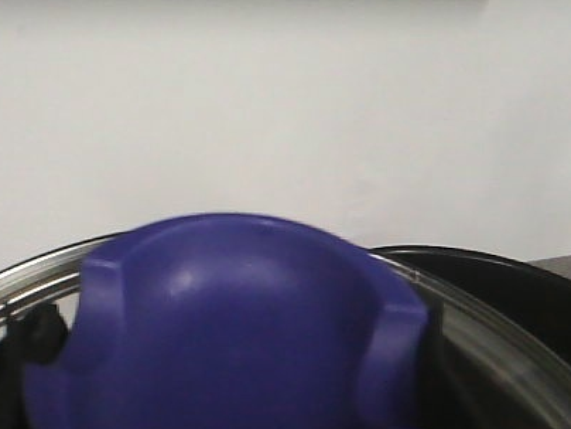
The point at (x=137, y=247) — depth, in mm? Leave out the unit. 112
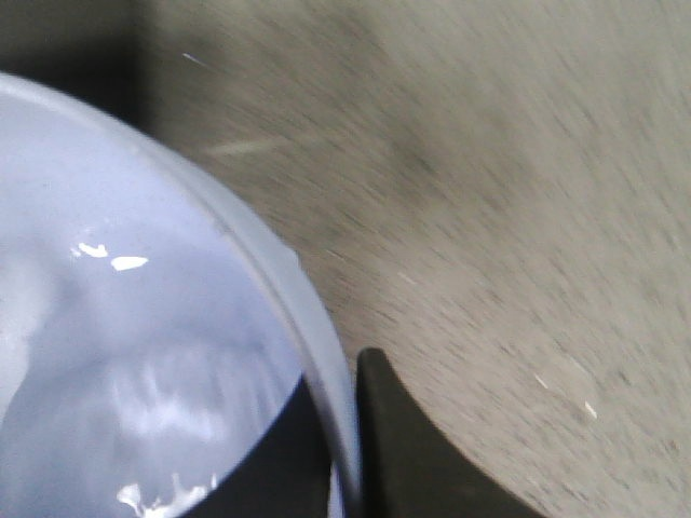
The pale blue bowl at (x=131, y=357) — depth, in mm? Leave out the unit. 160
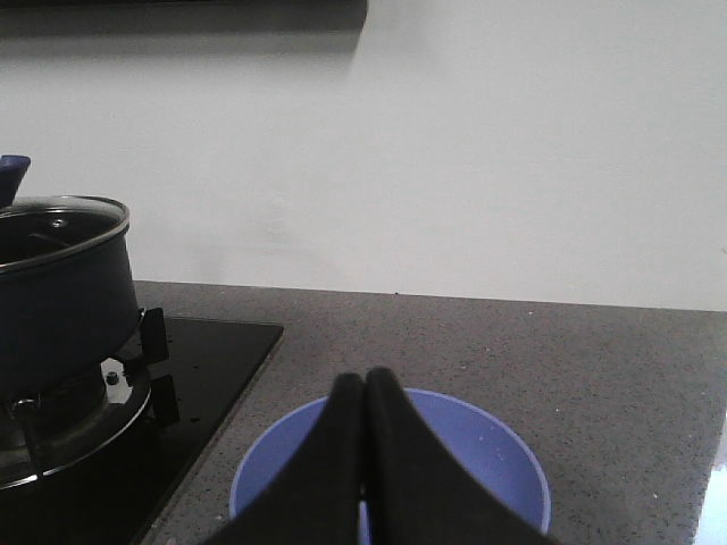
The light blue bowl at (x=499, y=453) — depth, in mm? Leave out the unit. 304
